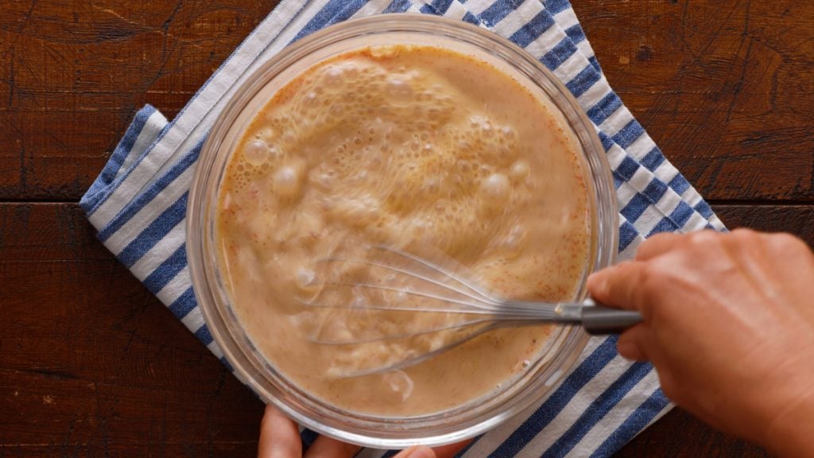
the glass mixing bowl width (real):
251 millimeters
